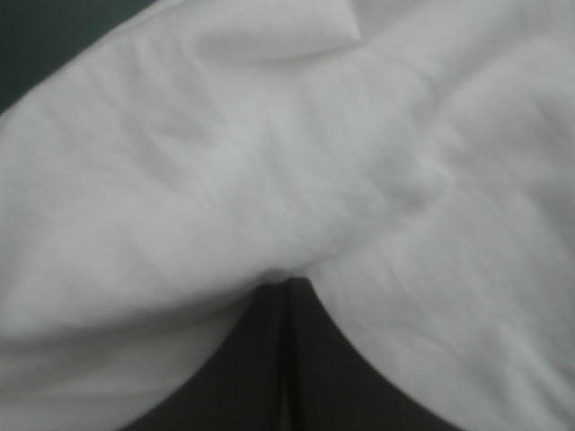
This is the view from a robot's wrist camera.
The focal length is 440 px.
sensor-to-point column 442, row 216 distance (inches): 5.2
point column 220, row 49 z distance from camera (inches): 4.6
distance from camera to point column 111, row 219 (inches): 4.4
